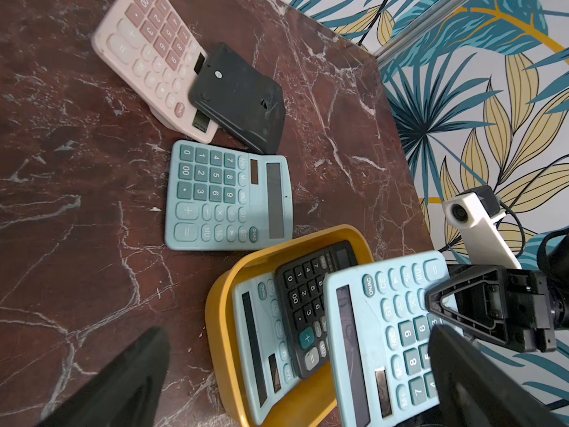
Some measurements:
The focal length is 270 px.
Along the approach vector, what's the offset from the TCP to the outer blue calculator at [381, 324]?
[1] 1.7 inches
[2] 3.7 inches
2
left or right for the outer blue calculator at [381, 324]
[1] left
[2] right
2
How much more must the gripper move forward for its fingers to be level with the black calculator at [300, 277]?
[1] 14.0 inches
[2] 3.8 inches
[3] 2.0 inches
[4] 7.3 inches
4
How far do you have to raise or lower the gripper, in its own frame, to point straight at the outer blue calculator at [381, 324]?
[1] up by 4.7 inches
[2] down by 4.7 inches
2
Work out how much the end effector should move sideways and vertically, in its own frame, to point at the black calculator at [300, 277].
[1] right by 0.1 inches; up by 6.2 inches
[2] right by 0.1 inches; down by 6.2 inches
2
